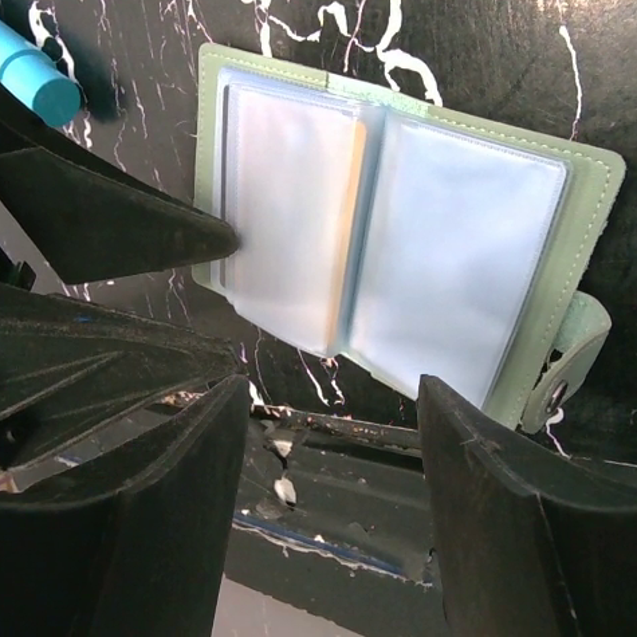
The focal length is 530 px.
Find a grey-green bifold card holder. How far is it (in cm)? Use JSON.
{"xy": [419, 235], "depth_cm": 17.4}
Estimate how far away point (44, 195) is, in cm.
18.6
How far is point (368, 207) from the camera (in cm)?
18.3
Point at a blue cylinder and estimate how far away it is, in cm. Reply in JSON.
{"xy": [31, 77], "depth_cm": 23.0}
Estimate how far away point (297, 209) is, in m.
0.195
